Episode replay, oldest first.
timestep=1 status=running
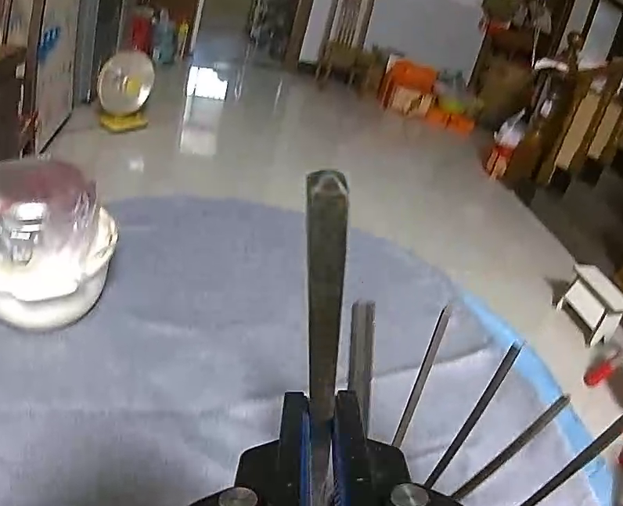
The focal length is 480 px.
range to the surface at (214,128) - 9 ft.
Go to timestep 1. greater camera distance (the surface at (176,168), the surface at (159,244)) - The surface at (176,168).
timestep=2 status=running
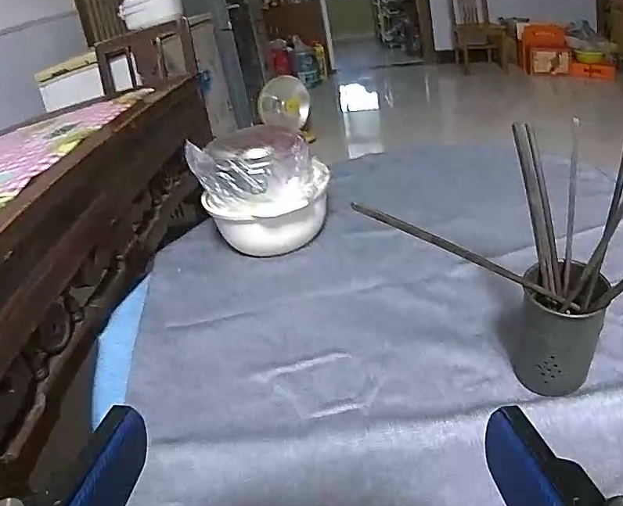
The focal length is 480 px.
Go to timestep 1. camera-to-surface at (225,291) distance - 2 ft.
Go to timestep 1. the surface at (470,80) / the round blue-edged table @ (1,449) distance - 17 ft.
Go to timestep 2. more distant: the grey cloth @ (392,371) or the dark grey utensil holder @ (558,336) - The grey cloth.
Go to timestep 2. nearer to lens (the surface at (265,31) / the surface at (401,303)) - The surface at (401,303).
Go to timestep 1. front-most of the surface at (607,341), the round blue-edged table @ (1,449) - The round blue-edged table @ (1,449).
